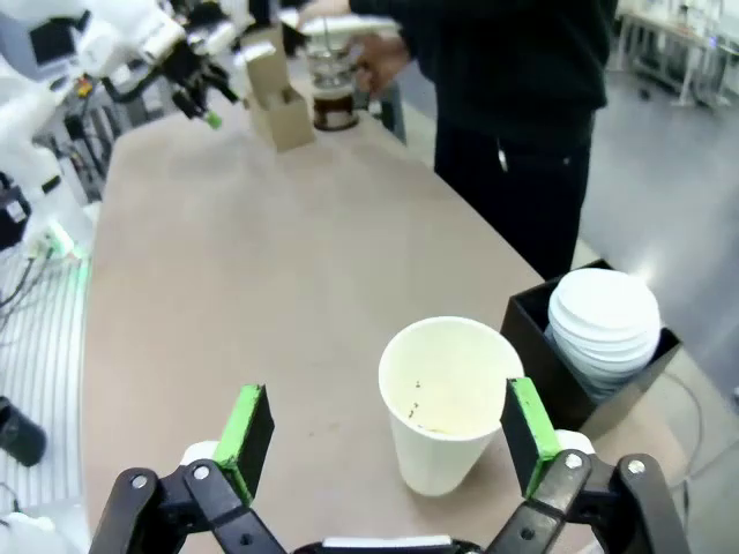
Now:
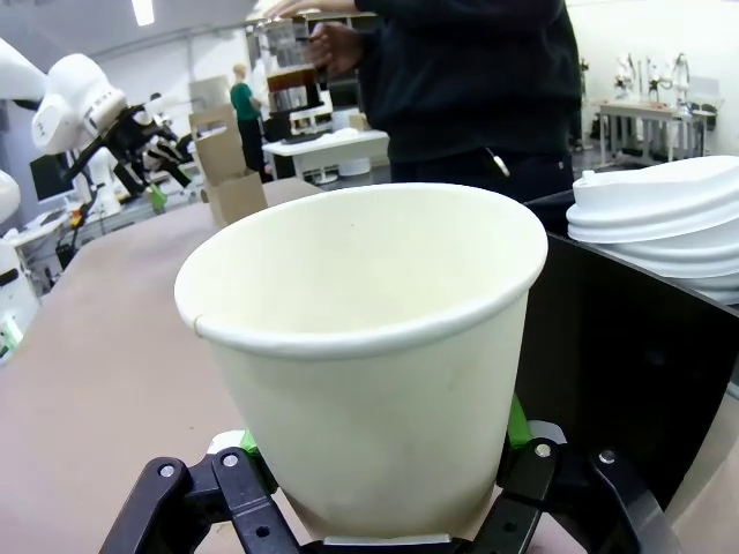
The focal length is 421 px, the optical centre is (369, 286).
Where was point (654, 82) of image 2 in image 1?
[684, 7]
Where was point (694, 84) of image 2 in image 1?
[725, 21]
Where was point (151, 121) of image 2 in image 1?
[207, 52]
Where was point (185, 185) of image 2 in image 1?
[233, 100]
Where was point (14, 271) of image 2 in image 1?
[57, 178]
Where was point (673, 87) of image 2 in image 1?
[703, 17]
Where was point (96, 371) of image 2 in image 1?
[192, 300]
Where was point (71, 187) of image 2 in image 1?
[75, 53]
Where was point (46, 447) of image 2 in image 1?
[171, 374]
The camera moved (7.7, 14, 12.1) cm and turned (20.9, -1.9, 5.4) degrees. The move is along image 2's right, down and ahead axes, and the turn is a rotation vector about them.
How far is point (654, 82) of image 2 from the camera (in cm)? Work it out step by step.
Same point in image 1: (684, 7)
Lens distortion: too large to triangulate
Estimated depth ≈ 342.4 cm
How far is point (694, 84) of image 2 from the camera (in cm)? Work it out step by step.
Same point in image 1: (725, 21)
Lens distortion: too large to triangulate
Estimated depth ≈ 350.0 cm
